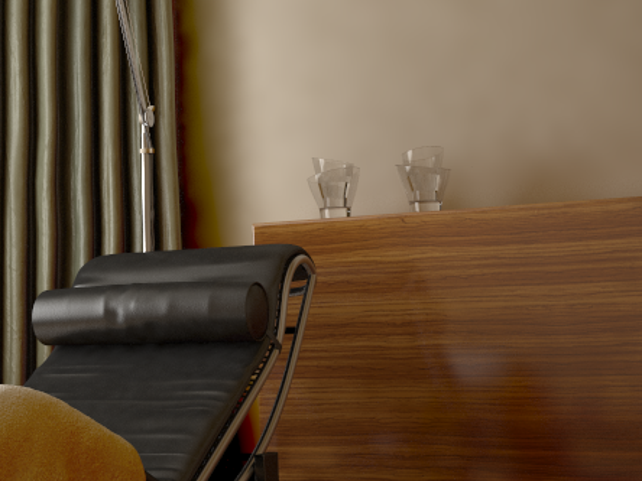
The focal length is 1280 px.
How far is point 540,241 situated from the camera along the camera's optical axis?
132 inches

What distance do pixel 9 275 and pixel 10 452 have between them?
78.8 inches

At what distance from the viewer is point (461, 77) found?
3.92 m

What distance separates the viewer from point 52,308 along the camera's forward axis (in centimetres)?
300

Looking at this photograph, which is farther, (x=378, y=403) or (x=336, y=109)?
(x=336, y=109)

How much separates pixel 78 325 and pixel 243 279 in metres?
0.39

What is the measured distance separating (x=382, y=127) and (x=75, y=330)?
54.8 inches

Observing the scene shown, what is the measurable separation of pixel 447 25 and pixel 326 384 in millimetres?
1176

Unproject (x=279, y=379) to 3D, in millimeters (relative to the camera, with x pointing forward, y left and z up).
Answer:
(3604, 117, -373)

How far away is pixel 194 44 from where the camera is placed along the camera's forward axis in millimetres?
4261

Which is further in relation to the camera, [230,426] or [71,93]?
[71,93]

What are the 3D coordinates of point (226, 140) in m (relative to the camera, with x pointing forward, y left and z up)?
(4.20, 0.31, 0.32)

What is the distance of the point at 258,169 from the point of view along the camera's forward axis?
415 centimetres

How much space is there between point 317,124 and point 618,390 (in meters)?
1.29

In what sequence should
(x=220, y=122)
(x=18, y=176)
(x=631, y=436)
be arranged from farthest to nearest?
(x=220, y=122) → (x=18, y=176) → (x=631, y=436)

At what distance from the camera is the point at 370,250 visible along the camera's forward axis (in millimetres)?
3526

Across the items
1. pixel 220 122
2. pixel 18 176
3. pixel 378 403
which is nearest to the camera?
pixel 378 403

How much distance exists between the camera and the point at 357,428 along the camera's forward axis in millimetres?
3516

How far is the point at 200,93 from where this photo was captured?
167 inches

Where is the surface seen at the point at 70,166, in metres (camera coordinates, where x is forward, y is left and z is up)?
(3.92, 0.78, 0.22)

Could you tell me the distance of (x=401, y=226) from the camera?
350 centimetres

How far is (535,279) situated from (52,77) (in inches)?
62.2

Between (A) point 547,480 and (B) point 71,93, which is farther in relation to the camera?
(B) point 71,93
